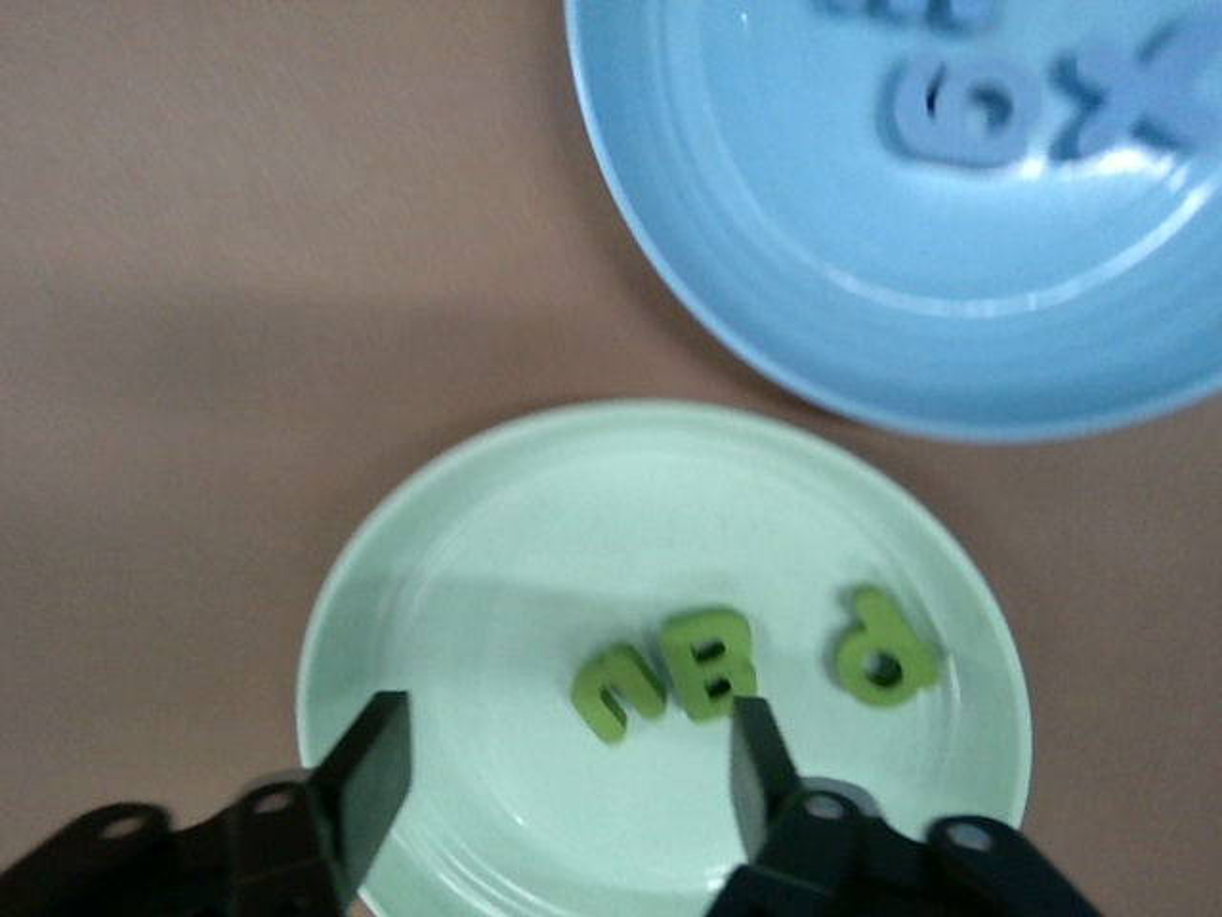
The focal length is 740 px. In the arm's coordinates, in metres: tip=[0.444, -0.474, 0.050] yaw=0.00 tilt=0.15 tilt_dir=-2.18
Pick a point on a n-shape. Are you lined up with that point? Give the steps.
N-shape: at (621, 694)
Going straight down, the gripper lands at: (597, 641)
Gap right in the image ≈ 0.006 m
Gap up in the image ≈ -0.016 m
Image right, in the arm's axes = (cos(yaw), sin(yaw)) = (cos(0.00), sin(0.00)) = (1.000, 0.000)
Image up, in the arm's axes = (-sin(yaw), cos(yaw)) = (0.000, 1.000)
Move = gap right · image right + gap up · image up = 0.006 · (1.000, 0.000) + (-0.016) · (0.000, 1.000) = (0.006, -0.016) m
Goal = tip + move = (0.444, -0.474) + (0.006, -0.016) = (0.450, -0.490) m
Length of the move = √(0.006² + (-0.016)²) = 0.017 m
Lined up (within 0.02 m)? 0.017 < 0.02, so yes
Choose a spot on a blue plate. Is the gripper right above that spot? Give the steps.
Blue plate: at (762, 251)
Going straight down, the gripper lands at: (597, 641)
Gap right in the image ≈ 0.043 m
Gap up in the image ≈ 0.108 m
Image right, in the arm's axes = (cos(yaw), sin(yaw)) = (cos(0.00), sin(0.00)) = (1.000, 0.000)
Image up, in the arm's axes = (-sin(yaw), cos(yaw)) = (0.000, 1.000)
Move = gap right · image right + gap up · image up = 0.043 · (1.000, 0.000) + 0.108 · (0.000, 1.000) = (0.043, 0.108) m
Goal = tip + move = (0.444, -0.474) + (0.043, 0.108) = (0.487, -0.366) m
Length of the move = √(0.043² + 0.108²) = 0.116 m
Lined up (within 0.02 m)? 0.116 ≥ 0.02, so no
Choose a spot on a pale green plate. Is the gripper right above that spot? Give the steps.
Pale green plate: at (573, 516)
Going straight down, the gripper lands at: (597, 641)
Gap right in the image ≈ -0.006 m
Gap up in the image ≈ 0.038 m
Image right, in the arm's axes = (cos(yaw), sin(yaw)) = (cos(0.00), sin(0.00)) = (1.000, 0.000)
Image up, in the arm's axes = (-sin(yaw), cos(yaw)) = (0.000, 1.000)
Move = gap right · image right + gap up · image up = -0.006 · (1.000, 0.000) + 0.038 · (0.000, 1.000) = (-0.006, 0.038) m
Goal = tip + move = (0.444, -0.474) + (-0.006, 0.038) = (0.438, -0.436) m
Length of the move = √((-0.006)² + 0.038²) = 0.038 m
Lined up (within 0.02 m)? 0.038 ≥ 0.02, so no
